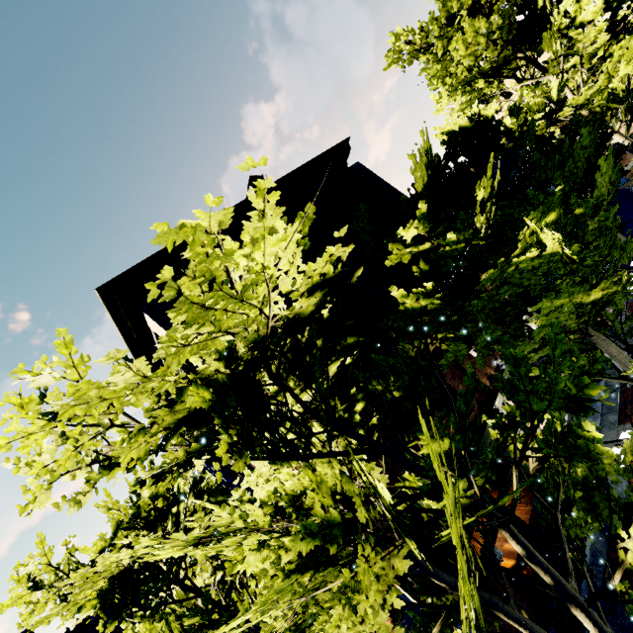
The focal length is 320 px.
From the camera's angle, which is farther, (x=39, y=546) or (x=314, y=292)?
(x=39, y=546)

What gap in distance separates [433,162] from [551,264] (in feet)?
13.0

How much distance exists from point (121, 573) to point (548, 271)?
11.5 meters

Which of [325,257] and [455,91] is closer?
[325,257]

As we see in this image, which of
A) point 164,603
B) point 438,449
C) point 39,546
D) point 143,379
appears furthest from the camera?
point 39,546

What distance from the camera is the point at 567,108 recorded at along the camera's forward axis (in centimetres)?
1427

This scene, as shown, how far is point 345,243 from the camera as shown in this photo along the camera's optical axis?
11844 millimetres

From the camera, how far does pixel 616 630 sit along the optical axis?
6918mm

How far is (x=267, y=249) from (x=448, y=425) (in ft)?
7.25

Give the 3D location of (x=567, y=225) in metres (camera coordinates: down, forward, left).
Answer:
(-1.95, 6.76, -5.36)

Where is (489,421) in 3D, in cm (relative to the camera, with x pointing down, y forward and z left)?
(170, 511, -279)

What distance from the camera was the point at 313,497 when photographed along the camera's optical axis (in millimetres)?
2998

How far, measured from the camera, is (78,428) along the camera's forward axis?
3852mm

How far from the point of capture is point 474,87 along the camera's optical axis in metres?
15.6

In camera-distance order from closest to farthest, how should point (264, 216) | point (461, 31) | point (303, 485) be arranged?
1. point (264, 216)
2. point (303, 485)
3. point (461, 31)

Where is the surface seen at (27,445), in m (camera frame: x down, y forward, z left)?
(1.47, 3.60, 3.29)

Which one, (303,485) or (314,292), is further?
(303,485)

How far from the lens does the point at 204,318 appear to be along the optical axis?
243cm

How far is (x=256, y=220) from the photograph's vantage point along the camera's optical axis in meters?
2.16

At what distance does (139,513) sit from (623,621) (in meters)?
11.2

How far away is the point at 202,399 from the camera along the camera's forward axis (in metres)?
2.69

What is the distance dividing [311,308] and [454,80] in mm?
19266

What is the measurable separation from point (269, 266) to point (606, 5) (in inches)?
802
